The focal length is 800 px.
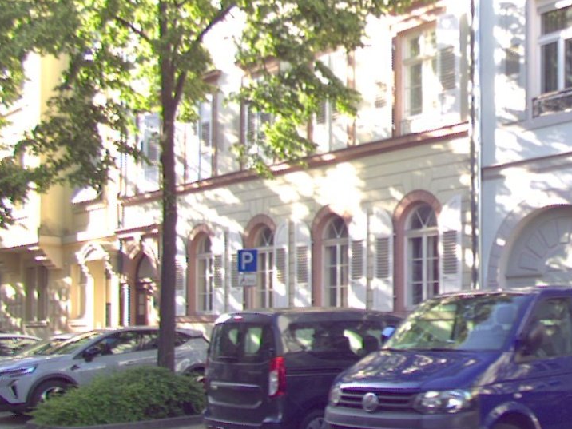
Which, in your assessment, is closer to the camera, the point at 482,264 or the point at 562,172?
the point at 562,172

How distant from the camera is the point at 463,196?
1509cm

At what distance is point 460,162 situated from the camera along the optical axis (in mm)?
15267

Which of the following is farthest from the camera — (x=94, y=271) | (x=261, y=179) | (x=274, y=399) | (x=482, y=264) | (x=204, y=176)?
(x=94, y=271)

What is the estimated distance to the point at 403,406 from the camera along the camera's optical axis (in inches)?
251

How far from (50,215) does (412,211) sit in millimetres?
16171

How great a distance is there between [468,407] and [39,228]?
2414 cm

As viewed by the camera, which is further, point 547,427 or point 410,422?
point 547,427

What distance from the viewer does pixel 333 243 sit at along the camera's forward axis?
18319 millimetres

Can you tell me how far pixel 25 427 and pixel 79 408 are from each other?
1.11m

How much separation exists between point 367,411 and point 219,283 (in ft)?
47.9

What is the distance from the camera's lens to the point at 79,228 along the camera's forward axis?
92.4ft

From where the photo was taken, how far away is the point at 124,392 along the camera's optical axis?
13110 mm

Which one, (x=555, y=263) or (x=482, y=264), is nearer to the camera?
(x=555, y=263)

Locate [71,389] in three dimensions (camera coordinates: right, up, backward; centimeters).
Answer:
(-358, -292, -1435)

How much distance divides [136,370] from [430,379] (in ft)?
31.1

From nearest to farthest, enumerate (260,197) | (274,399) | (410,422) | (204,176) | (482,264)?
(410,422)
(274,399)
(482,264)
(260,197)
(204,176)

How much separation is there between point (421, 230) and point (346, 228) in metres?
2.33

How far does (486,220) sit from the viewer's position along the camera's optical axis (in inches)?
572

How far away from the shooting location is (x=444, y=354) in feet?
22.6

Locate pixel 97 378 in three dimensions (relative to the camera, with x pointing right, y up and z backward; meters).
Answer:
(-2.90, -2.53, -13.16)

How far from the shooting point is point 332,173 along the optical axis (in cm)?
1824

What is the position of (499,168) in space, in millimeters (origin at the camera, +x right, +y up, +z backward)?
(3910, 862, -14410)
